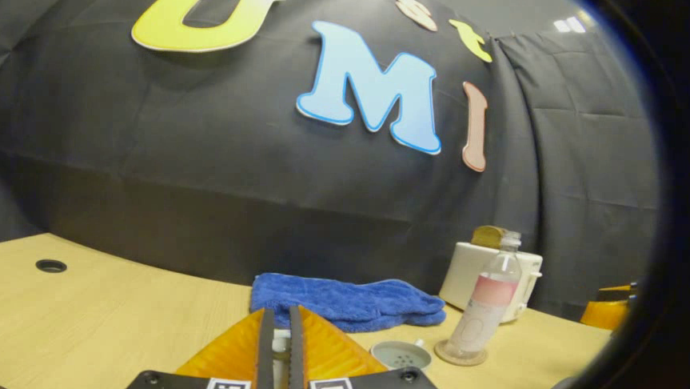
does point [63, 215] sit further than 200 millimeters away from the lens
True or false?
true
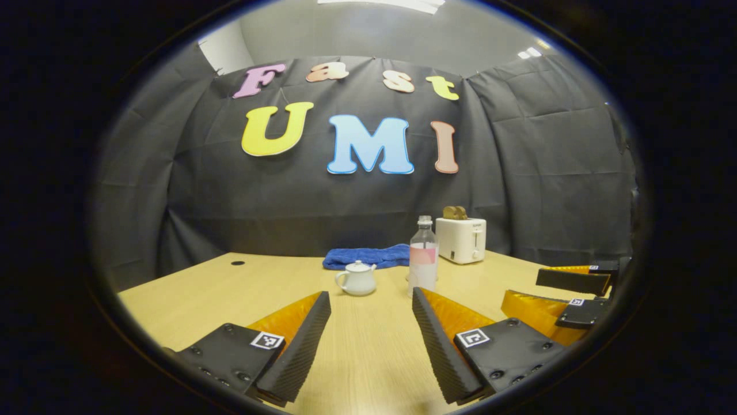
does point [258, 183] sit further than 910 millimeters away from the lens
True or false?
false
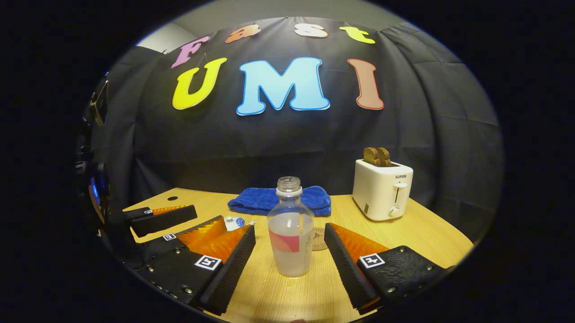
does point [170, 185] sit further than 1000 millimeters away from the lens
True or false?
false
